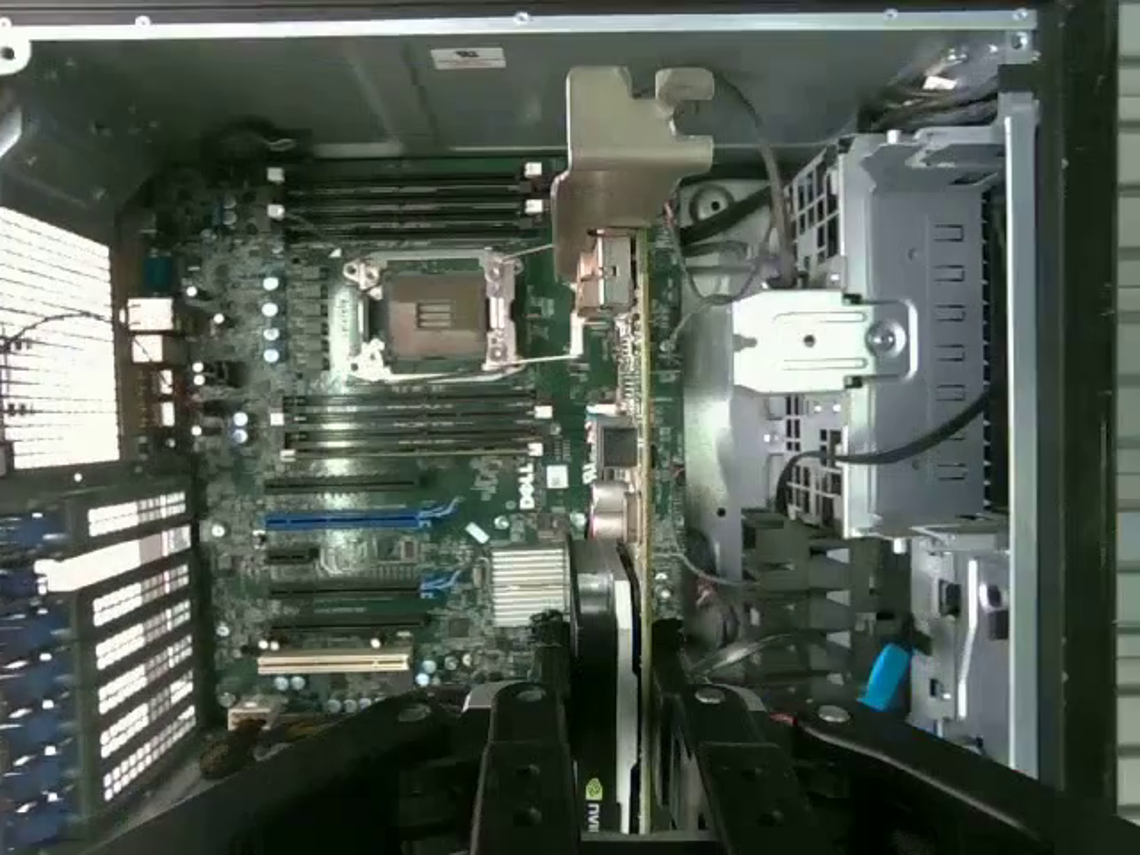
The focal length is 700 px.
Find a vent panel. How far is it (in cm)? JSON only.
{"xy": [52, 339], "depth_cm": 31.8}
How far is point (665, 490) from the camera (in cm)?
40.9
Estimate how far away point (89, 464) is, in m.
0.34
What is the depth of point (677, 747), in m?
0.10
